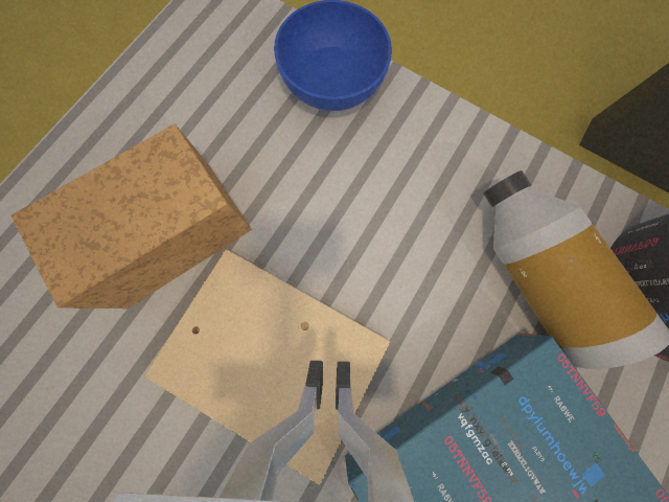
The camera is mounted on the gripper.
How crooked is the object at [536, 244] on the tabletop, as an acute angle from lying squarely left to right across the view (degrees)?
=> 62
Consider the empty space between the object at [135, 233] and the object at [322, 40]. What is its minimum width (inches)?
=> 3.5
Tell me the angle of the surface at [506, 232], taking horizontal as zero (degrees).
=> 78
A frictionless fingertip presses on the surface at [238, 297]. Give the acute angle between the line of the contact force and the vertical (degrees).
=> 0
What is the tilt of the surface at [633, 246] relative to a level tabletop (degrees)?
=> 87
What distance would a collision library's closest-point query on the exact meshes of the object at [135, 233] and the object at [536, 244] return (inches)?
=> 7.3
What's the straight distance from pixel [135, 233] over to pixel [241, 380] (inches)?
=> 4.8
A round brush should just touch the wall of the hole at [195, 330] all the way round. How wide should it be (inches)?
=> 0.2
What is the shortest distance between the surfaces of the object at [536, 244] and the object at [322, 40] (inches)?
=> 4.7
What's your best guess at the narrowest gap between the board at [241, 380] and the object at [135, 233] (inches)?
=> 0.2
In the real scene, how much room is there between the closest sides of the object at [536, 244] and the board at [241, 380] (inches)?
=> 4.1
